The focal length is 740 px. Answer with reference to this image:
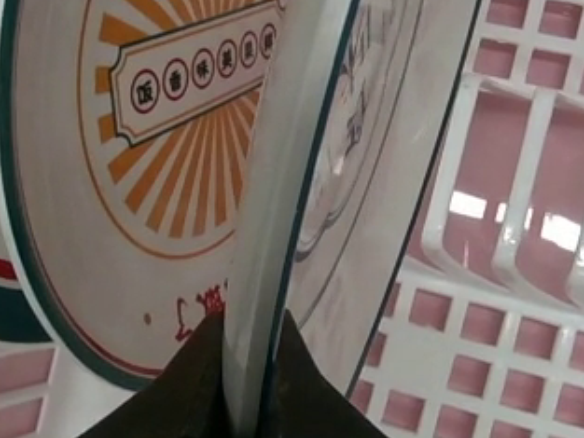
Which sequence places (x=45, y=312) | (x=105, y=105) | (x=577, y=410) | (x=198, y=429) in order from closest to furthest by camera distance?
(x=198, y=429) < (x=45, y=312) < (x=105, y=105) < (x=577, y=410)

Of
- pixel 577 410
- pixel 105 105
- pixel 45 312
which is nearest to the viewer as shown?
pixel 45 312

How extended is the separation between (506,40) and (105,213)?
17.7 cm

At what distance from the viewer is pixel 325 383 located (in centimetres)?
10.1

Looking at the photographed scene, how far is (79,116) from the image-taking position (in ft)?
0.55

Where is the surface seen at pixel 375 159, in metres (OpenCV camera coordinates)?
(0.021, -0.015, 0.190)

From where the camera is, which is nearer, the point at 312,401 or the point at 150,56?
the point at 312,401

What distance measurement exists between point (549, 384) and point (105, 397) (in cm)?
17.4

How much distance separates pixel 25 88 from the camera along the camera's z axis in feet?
0.46

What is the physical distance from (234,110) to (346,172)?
66mm

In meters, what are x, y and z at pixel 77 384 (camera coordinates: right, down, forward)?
(-0.088, 0.068, 0.298)

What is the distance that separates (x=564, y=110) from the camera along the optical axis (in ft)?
0.91

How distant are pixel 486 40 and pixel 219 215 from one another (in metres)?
0.13

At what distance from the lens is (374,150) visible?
0.18 m

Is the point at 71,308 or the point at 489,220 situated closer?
the point at 71,308

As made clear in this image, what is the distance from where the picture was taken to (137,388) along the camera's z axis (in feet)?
0.62

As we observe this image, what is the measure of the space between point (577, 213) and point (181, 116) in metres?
0.15

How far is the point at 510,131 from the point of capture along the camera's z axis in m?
0.28

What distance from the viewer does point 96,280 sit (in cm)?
17.7

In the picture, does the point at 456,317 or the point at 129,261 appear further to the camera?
the point at 456,317

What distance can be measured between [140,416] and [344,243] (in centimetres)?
10.3

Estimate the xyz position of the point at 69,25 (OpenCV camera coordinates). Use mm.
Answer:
(-47, -41, 156)

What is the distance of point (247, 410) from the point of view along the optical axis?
0.10 metres
